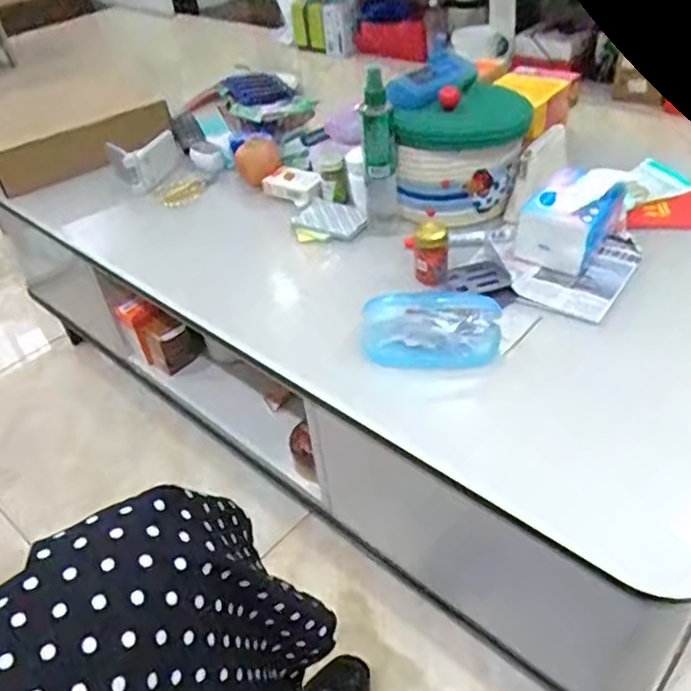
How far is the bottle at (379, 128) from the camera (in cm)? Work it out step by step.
Edge pixels: (372, 64), (381, 178)
Physical size ≈ 15.2 cm
Apparent size = √((381 − 372)² + (178 − 64)²) = 114 px
Focal length ≈ 650 px
Distance = focal length × physical size ÷ apparent size = 650 × 15.2 ÷ 114 = 86.7 cm
